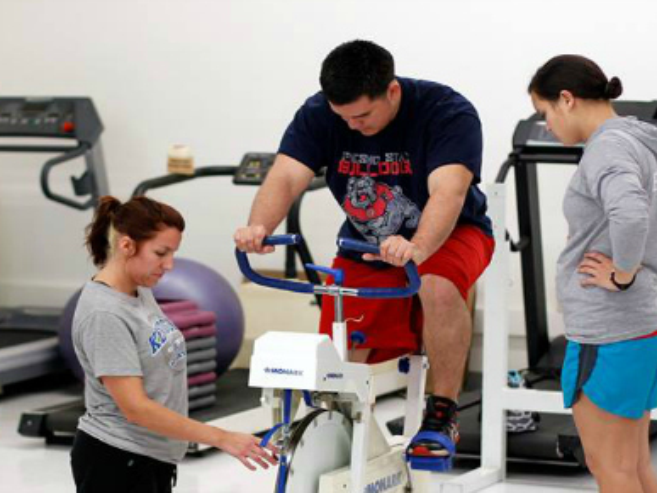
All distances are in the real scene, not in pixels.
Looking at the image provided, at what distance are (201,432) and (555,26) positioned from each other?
4620 millimetres

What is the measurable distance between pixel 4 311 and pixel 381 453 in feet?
15.1

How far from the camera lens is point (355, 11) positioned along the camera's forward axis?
7705mm

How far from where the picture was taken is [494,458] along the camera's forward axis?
557 cm

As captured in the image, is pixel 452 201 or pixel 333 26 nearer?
pixel 452 201

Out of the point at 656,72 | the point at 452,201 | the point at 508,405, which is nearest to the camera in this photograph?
the point at 452,201

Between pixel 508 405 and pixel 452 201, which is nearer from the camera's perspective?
pixel 452 201

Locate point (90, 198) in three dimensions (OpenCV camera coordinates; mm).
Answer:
(-1217, -248, 7793)

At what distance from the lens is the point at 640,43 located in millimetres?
7222

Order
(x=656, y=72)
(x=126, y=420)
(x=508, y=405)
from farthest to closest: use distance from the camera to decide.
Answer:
(x=656, y=72), (x=508, y=405), (x=126, y=420)

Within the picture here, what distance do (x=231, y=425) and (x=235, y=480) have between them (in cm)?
49

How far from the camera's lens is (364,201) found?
415 cm

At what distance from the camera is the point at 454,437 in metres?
4.07

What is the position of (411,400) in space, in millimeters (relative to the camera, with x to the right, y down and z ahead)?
(231, 427, 4257)

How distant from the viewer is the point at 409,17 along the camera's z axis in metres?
7.61

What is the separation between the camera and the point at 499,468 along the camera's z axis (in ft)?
18.3

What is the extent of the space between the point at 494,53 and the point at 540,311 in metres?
1.35

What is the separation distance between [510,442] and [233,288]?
2284 millimetres

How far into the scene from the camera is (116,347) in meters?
3.20

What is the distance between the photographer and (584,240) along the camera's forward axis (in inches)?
146

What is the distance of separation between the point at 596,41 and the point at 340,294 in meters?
3.88

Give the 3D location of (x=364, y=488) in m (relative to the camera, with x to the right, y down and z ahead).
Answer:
(0.09, 0.61, 3.88)

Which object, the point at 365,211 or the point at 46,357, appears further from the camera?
the point at 46,357
